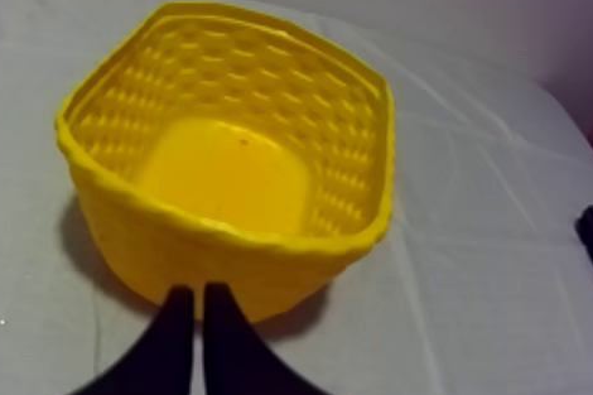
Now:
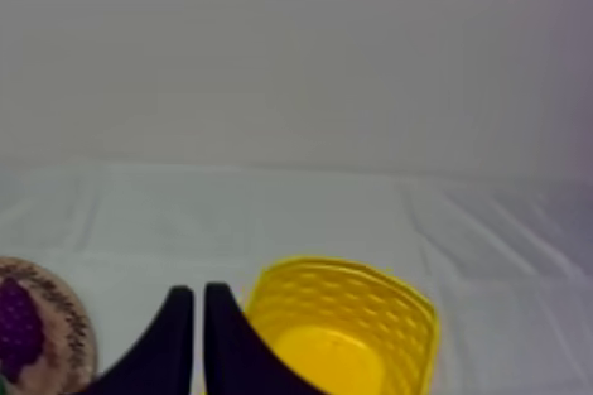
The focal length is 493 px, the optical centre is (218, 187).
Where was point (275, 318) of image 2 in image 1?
[166, 97]
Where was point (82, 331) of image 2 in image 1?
out of view
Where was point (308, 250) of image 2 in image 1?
hidden
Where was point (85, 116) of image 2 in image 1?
out of view
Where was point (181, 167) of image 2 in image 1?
out of view
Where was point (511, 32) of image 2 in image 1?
out of view
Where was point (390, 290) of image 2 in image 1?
[322, 61]
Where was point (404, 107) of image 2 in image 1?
out of view
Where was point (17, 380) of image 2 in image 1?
out of view
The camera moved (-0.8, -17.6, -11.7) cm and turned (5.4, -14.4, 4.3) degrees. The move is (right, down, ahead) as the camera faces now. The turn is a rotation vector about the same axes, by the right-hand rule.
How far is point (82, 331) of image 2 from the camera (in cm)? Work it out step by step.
Same point in image 1: out of view, so can't triangulate
Depth ~ 51.4 cm
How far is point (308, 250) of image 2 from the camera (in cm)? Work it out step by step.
Same point in image 1: hidden, so can't triangulate
Depth ~ 61.3 cm
